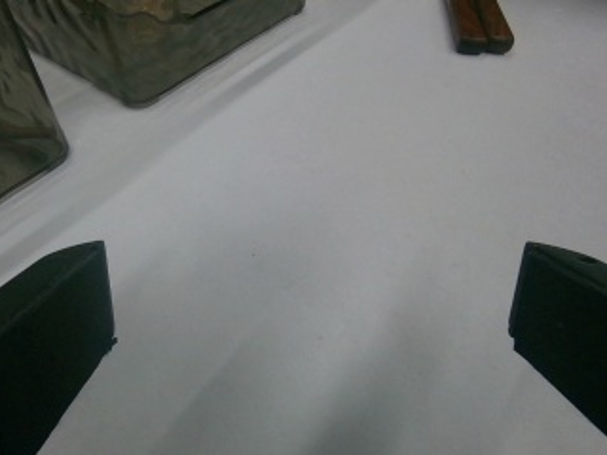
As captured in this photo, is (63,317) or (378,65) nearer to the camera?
(63,317)

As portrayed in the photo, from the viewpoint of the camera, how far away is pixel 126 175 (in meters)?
0.174

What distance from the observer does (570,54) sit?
272mm

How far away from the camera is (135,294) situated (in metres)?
0.141

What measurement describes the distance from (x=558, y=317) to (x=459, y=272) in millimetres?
86

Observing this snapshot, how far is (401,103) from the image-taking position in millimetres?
224

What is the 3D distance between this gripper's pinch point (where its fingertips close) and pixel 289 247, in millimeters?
47

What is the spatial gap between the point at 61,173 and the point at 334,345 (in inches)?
5.33

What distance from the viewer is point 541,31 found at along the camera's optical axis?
0.945 ft

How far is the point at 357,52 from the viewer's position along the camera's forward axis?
0.252 meters

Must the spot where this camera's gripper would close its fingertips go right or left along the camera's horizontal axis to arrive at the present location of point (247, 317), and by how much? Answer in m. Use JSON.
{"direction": "left", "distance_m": 0.021}

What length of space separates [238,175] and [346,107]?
0.074 metres

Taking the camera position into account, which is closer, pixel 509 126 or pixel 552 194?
pixel 552 194

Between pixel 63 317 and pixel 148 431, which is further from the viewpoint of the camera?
pixel 148 431

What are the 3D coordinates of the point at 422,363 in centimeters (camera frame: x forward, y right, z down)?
(13.8, 3.9, 4.5)

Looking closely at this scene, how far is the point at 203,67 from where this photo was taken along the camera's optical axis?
0.730 feet

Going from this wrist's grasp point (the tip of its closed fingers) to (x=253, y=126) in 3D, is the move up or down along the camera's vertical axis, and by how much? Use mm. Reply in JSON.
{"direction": "up", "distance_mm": 57}

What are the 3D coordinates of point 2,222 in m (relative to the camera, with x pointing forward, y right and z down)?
(0.153, -0.119, -0.002)

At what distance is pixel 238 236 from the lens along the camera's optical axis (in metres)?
0.161

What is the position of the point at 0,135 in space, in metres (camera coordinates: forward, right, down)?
(0.145, -0.113, -0.034)

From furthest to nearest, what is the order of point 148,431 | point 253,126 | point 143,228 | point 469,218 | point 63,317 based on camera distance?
point 253,126 > point 469,218 > point 143,228 > point 148,431 > point 63,317

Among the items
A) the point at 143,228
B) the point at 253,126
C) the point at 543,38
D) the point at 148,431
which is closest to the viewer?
the point at 148,431

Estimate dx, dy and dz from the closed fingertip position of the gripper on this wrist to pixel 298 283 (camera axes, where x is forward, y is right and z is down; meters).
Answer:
(0.038, -0.003, 0.013)

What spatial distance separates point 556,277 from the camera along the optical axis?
77mm

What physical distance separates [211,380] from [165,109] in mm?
138

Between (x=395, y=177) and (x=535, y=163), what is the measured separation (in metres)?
0.071

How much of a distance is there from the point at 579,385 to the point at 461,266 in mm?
92
